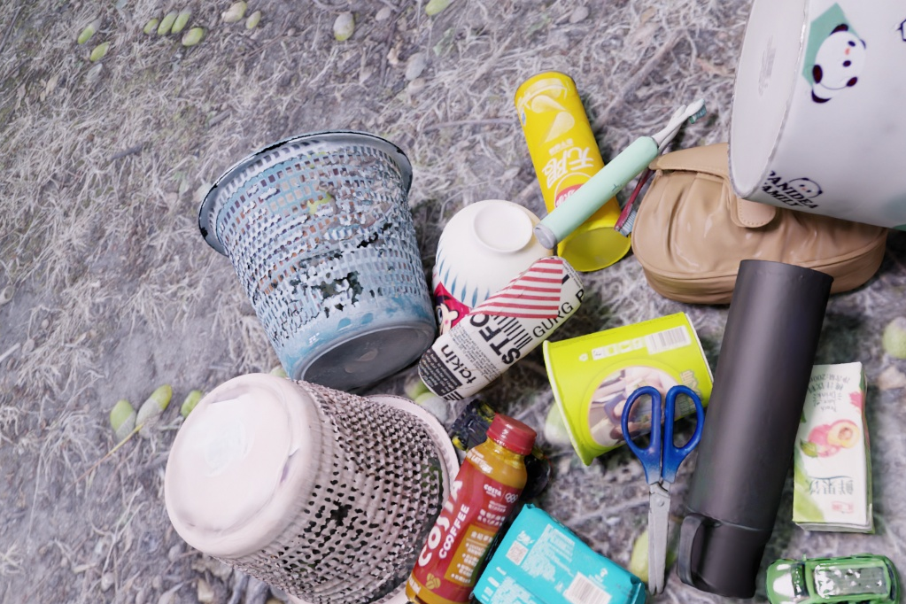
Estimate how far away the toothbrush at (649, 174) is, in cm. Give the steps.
Edge pixels: (700, 100), (620, 233)
Physical span parallel to the image plane ≈ 14.8 cm
Span in pixels = sqrt((700 - 620)^2 + (233 - 100)^2) = 155 px
Focal length ≈ 810 px
Depth = focal length * physical span / span in pixels = 810 * 14.8 / 155 = 77.3 cm
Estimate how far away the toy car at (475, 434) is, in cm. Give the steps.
Edge pixels: (457, 416), (547, 489)
Physical span parallel to the image plane ≈ 10.6 cm
Span in pixels = sqrt((547 - 457)^2 + (489 - 416)^2) = 116 px
Depth = focal length * physical span / span in pixels = 810 * 10.6 / 116 = 74.0 cm
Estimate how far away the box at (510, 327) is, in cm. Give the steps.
Edge pixels: (428, 387), (576, 271)
Physical span parallel to the image plane ≈ 16.8 cm
Span in pixels = sqrt((576 - 428)^2 + (387 - 271)^2) = 188 px
Depth = focal length * physical span / span in pixels = 810 * 16.8 / 188 = 72.4 cm
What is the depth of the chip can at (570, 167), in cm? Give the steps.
Edge pixels: (540, 73), (598, 270)
Physical span parallel to the image plane ≈ 20.6 cm
Span in pixels = sqrt((598 - 540)^2 + (270 - 73)^2) = 205 px
Depth = focal length * physical span / span in pixels = 810 * 20.6 / 205 = 81.4 cm
